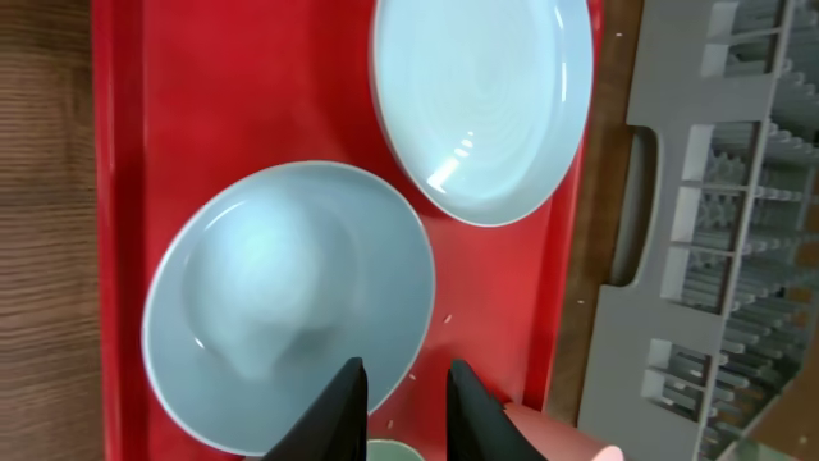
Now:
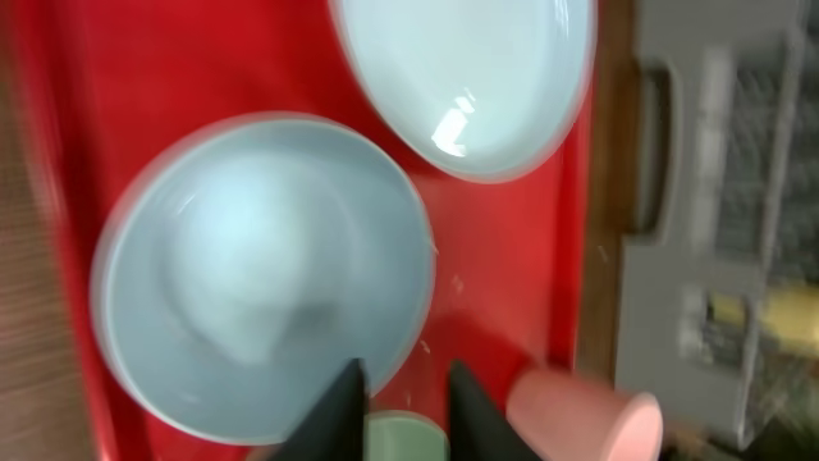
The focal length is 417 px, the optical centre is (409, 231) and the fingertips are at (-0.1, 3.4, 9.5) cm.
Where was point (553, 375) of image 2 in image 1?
[526, 410]
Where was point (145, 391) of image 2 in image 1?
[164, 392]
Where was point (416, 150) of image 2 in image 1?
[425, 193]
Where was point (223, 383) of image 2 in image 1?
[229, 395]
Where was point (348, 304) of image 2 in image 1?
[349, 327]
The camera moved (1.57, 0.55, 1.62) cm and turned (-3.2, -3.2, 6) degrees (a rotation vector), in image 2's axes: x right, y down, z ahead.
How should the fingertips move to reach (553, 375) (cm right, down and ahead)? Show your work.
Same point in image 1: (526, 410)
Lens distortion: small
Corrected for the turn = (526, 410) rotated by (3.2, 3.2, -6) degrees = (566, 372)
Disparity in x = 566 - 553 = 13 px
Pixels from centre = 566 - 409 = 157 px
Depth = (focal length * move right - pixels from centre * move ahead) / disparity = (417 * 1.57 - 157 * 1.62) / 13 = (654.69 - 254.34) / 13 = 400.35 / 13 = 30.8 cm
Right of the camera = (x - centre x) * depth / focal length = (553 - 409) * 30.8 / 417 = 10.6 cm
Down from the camera = (y - centre y) * depth / focal length = (375 - 231) * 30.8 / 417 = 10.6 cm
From the fingertips = (right, down, depth) - fingertips = (10.6, 10.6, 30.8) - (-0.1, 3.4, 9.5) = (10.7, 7.2, 21.3) cm
Would closing now pinch that exact spot? no
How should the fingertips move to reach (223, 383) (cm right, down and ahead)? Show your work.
Same point in image 1: (229, 395)
Lens distortion: small
Corrected for the turn = (229, 395) rotated by (3.2, 3.2, -6) degrees = (275, 381)
Disparity in x = 275 - 223 = 52 px
Pixels from centre = 275 - 409 = -134 px
Depth = (focal length * move right - pixels from centre * move ahead) / disparity = (417 * 1.57 - (-134) * 1.62) / 52 = (654.69 - (-217.08)) / 52 = 871.77 / 52 = 16.8 cm
Right of the camera = (x - centre x) * depth / focal length = (223 - 409) * 16.8 / 417 = -7.5 cm
Down from the camera = (y - centre y) * depth / focal length = (383 - 231) * 16.8 / 417 = 6.1 cm
From the fingertips = (right, down, depth) - fingertips = (-7.5, 6.1, 16.8) - (-0.1, 3.4, 9.5) = (-7.4, 2.7, 7.3) cm
Would closing now pinch that exact spot? no
